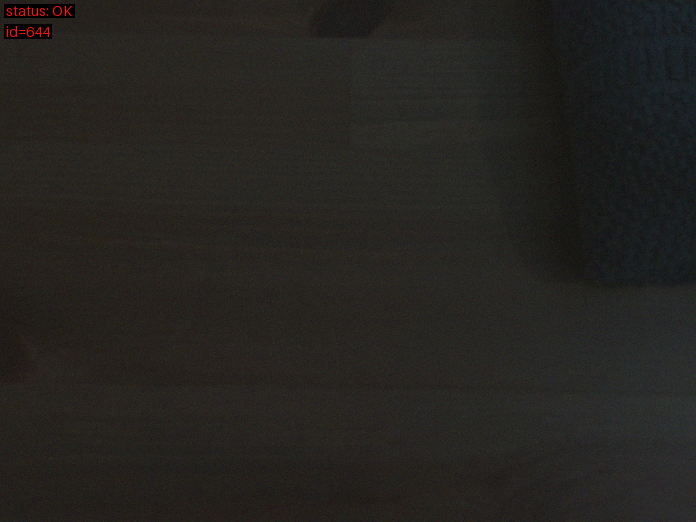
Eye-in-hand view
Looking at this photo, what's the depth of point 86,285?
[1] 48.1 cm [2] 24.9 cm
2
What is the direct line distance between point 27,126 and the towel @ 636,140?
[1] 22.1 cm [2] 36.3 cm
1
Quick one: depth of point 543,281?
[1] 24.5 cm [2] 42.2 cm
1
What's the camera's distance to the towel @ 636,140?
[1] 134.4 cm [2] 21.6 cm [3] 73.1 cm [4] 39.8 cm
2
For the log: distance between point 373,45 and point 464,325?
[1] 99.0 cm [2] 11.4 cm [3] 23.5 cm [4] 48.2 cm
2
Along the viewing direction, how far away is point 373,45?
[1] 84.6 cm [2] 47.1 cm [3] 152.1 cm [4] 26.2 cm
4
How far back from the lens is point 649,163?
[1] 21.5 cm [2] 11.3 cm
1
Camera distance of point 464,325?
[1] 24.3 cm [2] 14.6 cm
1
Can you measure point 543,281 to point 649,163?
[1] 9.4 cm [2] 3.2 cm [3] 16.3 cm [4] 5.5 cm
4
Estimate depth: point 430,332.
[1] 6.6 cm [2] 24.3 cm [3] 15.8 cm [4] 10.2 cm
2
